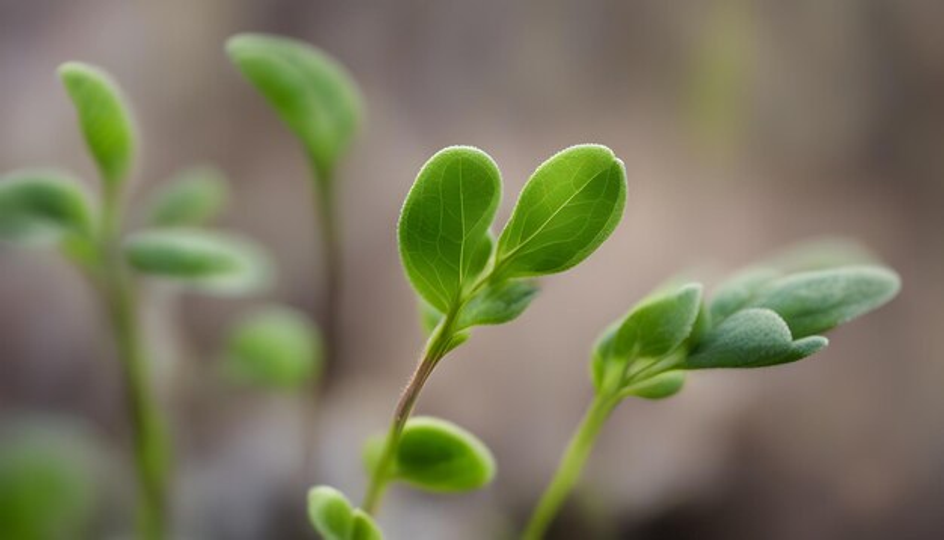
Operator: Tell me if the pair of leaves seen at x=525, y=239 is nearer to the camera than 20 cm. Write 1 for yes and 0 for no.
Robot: 1
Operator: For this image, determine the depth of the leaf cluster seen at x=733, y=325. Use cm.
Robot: About 12.2 cm.
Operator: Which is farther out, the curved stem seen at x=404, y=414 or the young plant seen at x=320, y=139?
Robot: The young plant.
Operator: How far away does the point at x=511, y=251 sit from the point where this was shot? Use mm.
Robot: About 118 mm.
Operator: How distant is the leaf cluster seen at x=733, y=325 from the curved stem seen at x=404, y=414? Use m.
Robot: About 0.027 m.
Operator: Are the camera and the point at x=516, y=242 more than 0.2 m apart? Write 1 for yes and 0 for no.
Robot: 0
